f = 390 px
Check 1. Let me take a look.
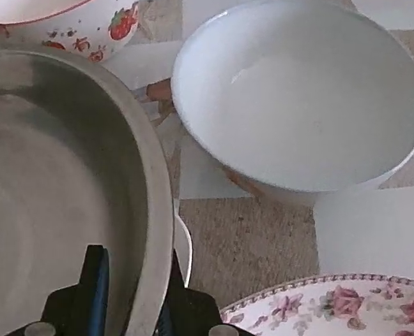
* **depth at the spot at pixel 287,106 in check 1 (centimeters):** 19.1
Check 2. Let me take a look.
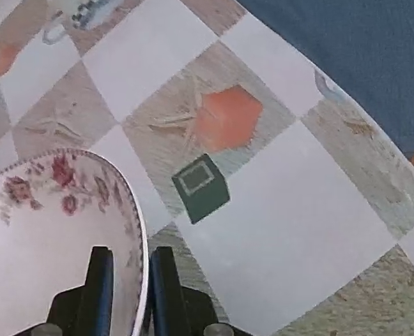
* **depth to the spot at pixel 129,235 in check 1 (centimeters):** 13.4
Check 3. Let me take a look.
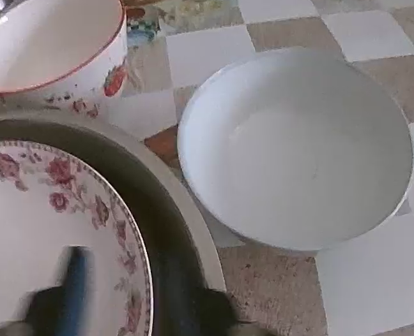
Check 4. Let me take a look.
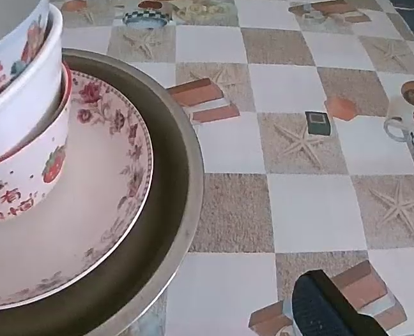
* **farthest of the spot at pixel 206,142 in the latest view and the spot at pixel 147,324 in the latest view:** spot at pixel 206,142 in the latest view
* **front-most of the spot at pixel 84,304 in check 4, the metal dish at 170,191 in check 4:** spot at pixel 84,304 in check 4
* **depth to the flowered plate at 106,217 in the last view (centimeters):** 21.1
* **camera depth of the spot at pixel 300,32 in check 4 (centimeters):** 39.4
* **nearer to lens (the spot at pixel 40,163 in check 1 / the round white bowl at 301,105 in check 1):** spot at pixel 40,163 in check 1
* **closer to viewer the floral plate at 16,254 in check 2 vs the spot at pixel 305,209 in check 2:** spot at pixel 305,209 in check 2
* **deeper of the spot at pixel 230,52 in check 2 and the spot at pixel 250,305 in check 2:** spot at pixel 230,52 in check 2
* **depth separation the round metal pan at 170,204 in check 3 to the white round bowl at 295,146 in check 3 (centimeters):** 4.8
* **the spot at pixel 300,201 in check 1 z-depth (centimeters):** 14.4
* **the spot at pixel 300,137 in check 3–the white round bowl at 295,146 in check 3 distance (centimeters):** 0.6
